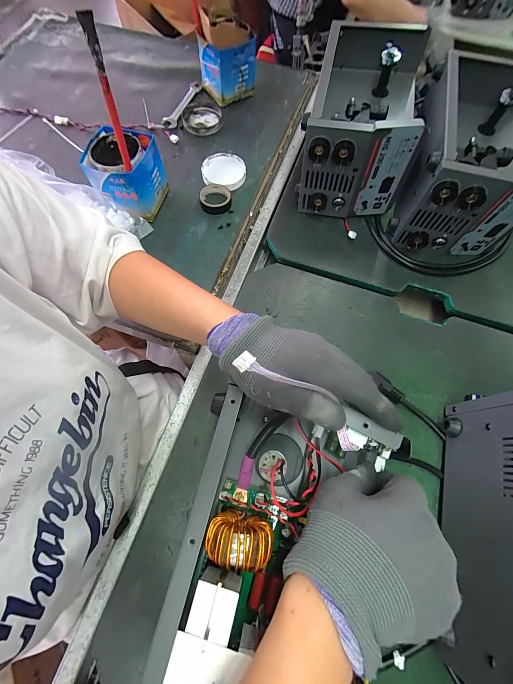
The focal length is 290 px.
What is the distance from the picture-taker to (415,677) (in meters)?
0.32

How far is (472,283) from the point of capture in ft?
1.64

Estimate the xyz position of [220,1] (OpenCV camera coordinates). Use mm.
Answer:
(-69, -645, 546)

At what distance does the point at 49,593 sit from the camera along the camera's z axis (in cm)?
20.4

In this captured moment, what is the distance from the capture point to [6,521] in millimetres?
190

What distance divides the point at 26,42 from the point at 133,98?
1.146 ft

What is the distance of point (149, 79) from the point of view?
663mm

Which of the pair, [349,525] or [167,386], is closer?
[349,525]

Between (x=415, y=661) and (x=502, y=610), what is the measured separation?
0.400 feet

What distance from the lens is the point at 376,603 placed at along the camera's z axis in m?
0.16

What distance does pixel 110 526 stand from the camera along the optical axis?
276mm

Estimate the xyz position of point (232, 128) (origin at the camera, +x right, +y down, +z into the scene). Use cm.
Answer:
(-5.4, -48.5, 65.4)

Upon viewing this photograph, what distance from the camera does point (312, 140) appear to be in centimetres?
41.8

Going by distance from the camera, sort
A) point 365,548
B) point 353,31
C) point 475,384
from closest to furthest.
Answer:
1. point 365,548
2. point 475,384
3. point 353,31

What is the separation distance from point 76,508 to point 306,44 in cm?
105.5

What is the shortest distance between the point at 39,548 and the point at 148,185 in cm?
49.5

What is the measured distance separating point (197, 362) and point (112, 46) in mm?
816

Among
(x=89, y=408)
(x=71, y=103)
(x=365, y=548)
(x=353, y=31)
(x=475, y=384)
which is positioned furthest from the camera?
(x=71, y=103)

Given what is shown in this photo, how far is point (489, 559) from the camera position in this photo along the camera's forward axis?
30.8cm

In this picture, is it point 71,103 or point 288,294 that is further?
point 71,103

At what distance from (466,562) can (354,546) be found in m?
0.26

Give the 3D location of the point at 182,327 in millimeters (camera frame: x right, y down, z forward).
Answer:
(-75, -15, 292)

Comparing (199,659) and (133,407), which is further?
(133,407)
